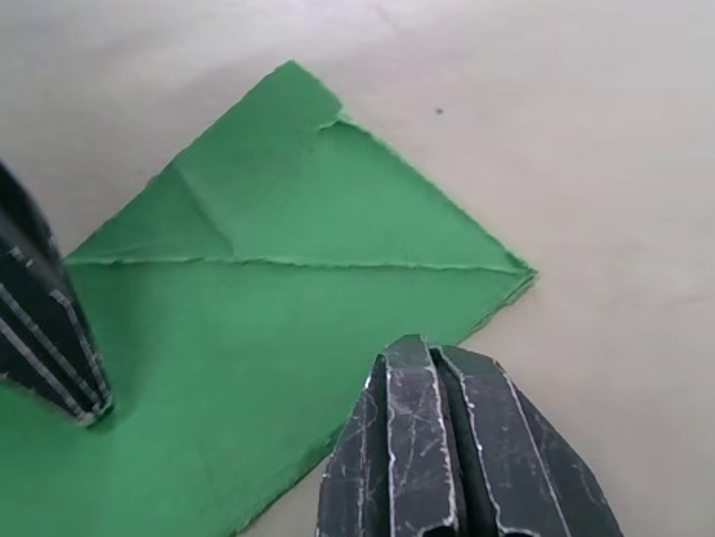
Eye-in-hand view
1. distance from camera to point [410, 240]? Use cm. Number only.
12.6
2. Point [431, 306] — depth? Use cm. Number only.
11.5
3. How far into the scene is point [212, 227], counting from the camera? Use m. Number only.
0.135
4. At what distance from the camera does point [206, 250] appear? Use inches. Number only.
5.2
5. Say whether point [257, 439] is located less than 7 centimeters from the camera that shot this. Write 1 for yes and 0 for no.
0
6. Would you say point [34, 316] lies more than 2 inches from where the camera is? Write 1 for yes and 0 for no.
1
